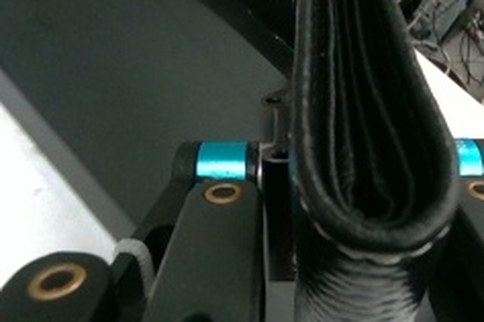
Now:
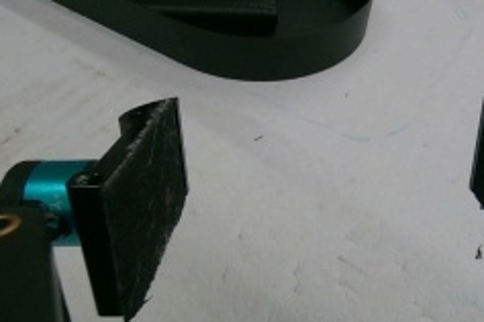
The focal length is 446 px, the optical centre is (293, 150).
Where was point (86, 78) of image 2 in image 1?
out of view
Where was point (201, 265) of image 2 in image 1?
out of view
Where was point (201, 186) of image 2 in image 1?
out of view
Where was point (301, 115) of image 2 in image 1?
out of view
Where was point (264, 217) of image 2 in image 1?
out of view
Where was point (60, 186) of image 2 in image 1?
on the gripper
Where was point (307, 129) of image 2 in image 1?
out of view
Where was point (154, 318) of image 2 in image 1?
out of view
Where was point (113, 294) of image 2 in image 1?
on the gripper
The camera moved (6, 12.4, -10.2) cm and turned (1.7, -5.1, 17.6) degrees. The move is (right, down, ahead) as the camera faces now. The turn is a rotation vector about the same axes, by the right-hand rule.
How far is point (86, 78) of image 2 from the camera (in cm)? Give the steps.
In image 1: out of view, so can't triangulate
Estimated depth: about 24.9 cm
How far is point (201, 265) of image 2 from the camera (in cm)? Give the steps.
In image 1: out of view, so can't triangulate
Estimated depth: about 17.6 cm
